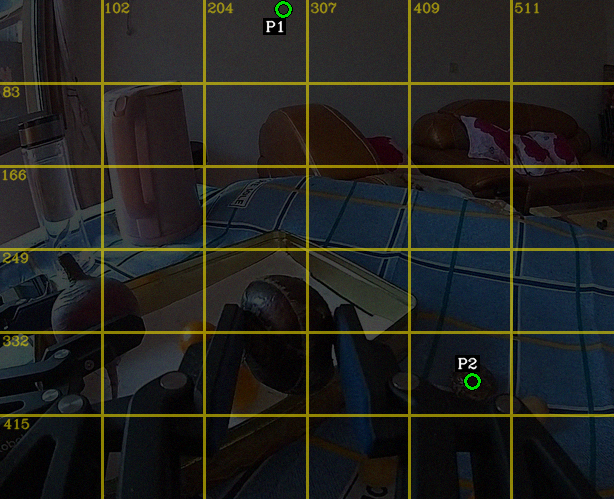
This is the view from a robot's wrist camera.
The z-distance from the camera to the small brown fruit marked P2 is 0.22 m.
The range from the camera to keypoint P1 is 2.03 m.
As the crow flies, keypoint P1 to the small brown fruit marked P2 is 2.55 m.
